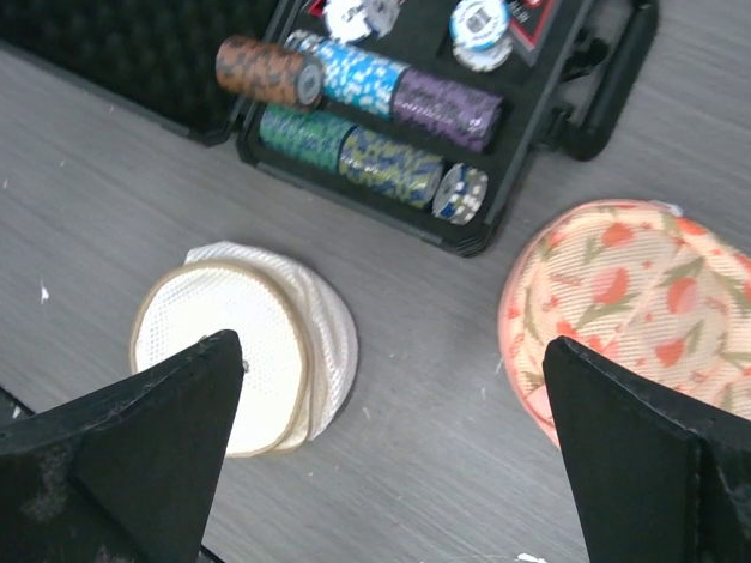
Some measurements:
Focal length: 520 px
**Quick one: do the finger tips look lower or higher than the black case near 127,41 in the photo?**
lower

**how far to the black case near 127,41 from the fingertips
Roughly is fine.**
~364 mm

